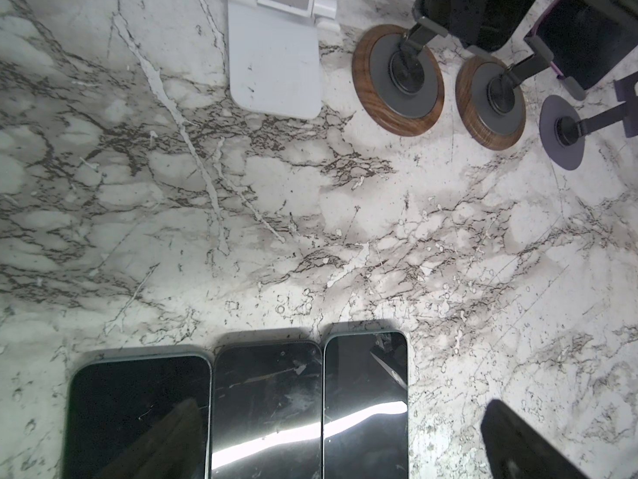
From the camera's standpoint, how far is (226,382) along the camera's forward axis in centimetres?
18.7

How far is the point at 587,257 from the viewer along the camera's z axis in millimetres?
324

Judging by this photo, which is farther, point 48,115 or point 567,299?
point 567,299

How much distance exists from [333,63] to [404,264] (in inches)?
6.61

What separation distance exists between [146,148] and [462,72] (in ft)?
0.94

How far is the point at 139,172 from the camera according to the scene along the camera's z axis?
0.19 meters

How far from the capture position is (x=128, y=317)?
0.18 m

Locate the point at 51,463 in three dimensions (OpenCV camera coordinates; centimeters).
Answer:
(-14.3, 11.3, 16.3)

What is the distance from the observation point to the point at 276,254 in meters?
0.21

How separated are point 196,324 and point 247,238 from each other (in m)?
0.06

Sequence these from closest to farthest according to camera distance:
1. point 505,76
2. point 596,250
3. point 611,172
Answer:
point 505,76 < point 596,250 < point 611,172

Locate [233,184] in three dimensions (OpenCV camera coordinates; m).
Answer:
(-0.058, -0.035, 0.210)

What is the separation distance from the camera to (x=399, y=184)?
0.831 feet

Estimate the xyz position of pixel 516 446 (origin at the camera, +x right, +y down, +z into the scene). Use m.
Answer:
(0.052, 0.051, 0.071)

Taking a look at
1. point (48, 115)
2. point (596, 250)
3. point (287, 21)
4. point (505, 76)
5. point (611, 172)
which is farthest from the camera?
point (611, 172)

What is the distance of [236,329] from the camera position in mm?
200

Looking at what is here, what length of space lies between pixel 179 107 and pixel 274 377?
0.594 feet

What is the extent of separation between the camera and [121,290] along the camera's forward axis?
7.19 inches

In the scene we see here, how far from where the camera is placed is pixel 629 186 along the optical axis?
369mm

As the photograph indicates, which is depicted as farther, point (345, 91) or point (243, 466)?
point (345, 91)

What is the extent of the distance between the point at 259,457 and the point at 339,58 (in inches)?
11.30

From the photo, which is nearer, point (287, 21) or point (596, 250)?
point (287, 21)

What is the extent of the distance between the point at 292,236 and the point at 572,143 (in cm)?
35.2
